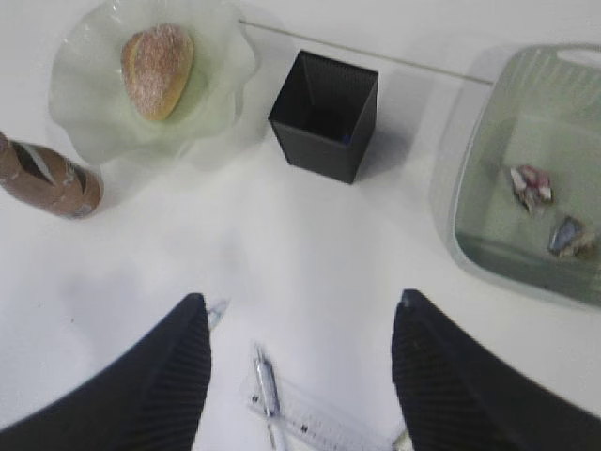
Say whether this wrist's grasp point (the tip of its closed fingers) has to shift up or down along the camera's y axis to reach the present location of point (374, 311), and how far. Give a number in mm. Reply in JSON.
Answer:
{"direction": "down", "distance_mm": 71}

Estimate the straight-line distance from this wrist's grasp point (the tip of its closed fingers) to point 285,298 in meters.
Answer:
0.330

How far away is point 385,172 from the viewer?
0.465 m

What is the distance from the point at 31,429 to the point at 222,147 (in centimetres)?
44.7

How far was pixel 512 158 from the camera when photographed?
449 mm

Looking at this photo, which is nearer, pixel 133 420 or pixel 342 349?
pixel 133 420

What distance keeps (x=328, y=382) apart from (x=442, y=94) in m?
0.308

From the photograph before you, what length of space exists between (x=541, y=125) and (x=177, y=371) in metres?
0.459

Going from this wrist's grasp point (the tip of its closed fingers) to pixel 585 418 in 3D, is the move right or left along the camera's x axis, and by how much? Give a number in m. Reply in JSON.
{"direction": "right", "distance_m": 0.042}

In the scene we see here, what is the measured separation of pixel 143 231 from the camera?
1.595ft

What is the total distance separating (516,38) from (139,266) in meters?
0.457

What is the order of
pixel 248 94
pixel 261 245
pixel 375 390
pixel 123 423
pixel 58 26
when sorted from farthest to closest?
pixel 58 26 > pixel 248 94 > pixel 261 245 > pixel 375 390 > pixel 123 423

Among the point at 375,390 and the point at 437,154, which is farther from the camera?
the point at 437,154

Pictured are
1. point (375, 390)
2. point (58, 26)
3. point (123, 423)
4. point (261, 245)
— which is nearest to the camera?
point (123, 423)

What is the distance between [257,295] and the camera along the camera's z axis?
44.9 centimetres

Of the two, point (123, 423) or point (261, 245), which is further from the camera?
point (261, 245)

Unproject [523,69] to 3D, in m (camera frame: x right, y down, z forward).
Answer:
(0.193, -0.121, 0.406)

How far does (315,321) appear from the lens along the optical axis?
0.435 metres

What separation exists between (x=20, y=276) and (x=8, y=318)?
0.044 m

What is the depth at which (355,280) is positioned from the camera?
0.440 metres

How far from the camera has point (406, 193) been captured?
456 mm

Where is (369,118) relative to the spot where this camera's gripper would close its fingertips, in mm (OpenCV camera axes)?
(62, -106, 298)

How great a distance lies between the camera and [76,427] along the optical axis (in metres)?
0.066

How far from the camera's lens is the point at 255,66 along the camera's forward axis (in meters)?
0.522

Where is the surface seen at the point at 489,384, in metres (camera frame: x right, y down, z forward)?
(0.031, 0.029, 0.076)

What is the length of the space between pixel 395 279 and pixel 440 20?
28.6 cm

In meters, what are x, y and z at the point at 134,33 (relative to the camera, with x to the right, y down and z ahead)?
(-0.191, -0.198, 0.529)
